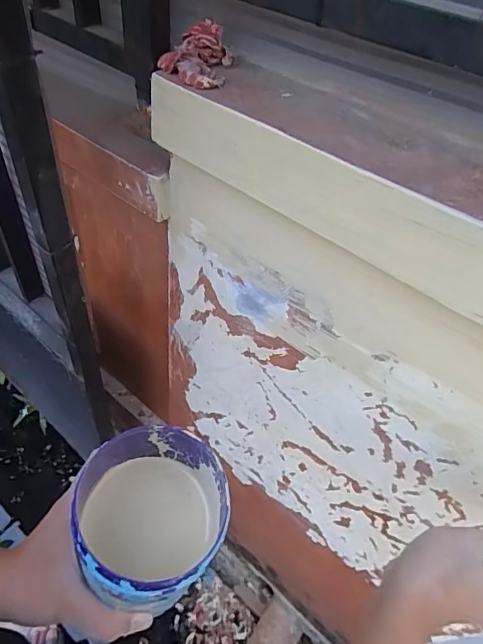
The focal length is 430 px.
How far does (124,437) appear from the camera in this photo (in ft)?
1.14

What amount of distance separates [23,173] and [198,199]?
0.20m

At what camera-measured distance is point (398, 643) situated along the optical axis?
0.38 metres

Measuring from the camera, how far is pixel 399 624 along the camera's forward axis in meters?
0.39

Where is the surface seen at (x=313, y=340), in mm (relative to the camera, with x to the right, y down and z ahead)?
(90, 19, 548)

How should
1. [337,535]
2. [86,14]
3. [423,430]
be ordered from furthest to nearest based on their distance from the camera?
[337,535] > [86,14] > [423,430]

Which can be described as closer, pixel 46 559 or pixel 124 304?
pixel 46 559

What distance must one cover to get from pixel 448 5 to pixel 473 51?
43mm

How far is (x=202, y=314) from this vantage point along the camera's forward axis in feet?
2.25

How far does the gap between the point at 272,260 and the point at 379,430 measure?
0.865ft

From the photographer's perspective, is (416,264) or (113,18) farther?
(113,18)

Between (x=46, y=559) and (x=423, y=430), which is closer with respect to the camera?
(x=46, y=559)

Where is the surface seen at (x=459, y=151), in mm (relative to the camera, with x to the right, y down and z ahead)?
(197, -156, 375)

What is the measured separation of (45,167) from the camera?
0.45m

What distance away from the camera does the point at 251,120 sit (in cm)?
36.9

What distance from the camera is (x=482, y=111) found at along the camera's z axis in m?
0.36

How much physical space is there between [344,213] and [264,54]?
22.8 cm

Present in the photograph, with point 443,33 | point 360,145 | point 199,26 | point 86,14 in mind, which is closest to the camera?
point 443,33

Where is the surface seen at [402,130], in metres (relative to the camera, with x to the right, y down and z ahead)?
(0.152, -0.183, 0.387)

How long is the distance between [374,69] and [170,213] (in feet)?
1.00

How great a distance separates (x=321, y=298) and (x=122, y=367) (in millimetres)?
825

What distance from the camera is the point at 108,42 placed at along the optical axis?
522mm

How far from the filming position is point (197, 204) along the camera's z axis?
0.52 m
